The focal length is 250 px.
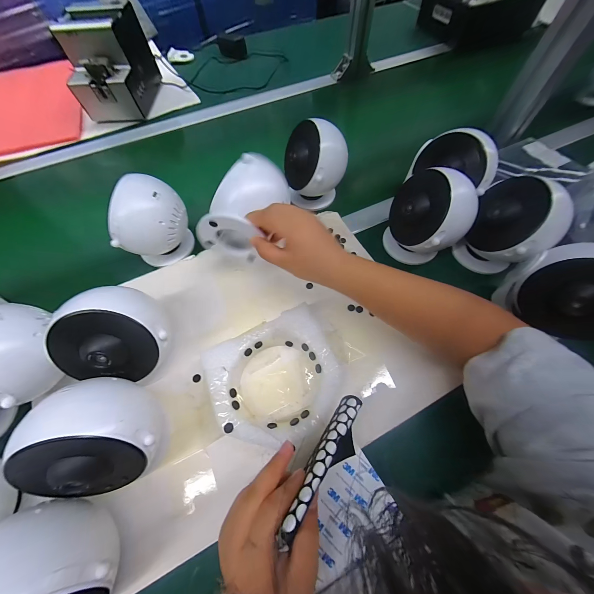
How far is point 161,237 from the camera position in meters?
0.344

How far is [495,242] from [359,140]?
0.527m

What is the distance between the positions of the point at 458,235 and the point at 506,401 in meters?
0.208

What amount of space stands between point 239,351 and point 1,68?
1.070 metres

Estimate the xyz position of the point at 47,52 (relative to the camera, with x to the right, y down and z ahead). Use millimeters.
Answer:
(-697, -684, 710)

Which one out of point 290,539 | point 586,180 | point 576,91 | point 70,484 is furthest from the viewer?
point 576,91

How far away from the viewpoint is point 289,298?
38.0cm

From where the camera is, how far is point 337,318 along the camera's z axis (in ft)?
1.170

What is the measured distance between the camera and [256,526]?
17.6 centimetres

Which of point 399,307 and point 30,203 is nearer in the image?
point 399,307

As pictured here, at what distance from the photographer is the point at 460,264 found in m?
0.396

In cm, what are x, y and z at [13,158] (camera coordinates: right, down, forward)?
(-61.1, -29.9, 54.7)

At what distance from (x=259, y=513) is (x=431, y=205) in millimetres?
364

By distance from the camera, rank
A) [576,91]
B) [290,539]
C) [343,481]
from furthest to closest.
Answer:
[576,91]
[343,481]
[290,539]

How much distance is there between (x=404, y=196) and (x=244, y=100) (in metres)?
0.511

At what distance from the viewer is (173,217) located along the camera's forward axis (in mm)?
348

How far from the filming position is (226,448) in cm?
29.2

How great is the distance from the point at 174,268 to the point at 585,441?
0.467m

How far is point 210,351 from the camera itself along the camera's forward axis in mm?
305

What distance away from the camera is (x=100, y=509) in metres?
0.231

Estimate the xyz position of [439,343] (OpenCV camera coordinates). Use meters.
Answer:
(0.165, 0.055, 0.295)

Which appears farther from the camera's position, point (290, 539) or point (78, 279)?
point (78, 279)

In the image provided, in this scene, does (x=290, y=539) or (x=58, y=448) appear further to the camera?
(x=58, y=448)
